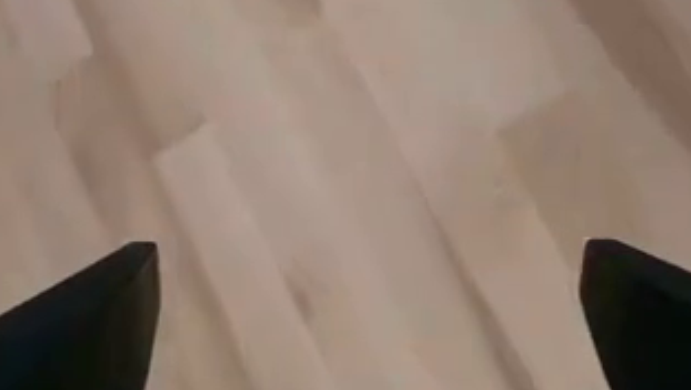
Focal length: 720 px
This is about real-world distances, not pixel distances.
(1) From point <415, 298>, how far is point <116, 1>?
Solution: Roughly 25.2 centimeters.
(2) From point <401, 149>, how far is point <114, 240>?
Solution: Roughly 18.5 centimeters.
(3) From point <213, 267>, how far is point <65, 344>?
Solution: Roughly 34.4 centimeters.
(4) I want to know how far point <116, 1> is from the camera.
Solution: 43.0 centimeters.
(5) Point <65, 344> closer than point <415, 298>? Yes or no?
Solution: yes
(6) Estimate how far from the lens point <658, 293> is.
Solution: The depth is 8.9 centimeters.
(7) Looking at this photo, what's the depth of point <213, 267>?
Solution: About 41.5 centimeters.
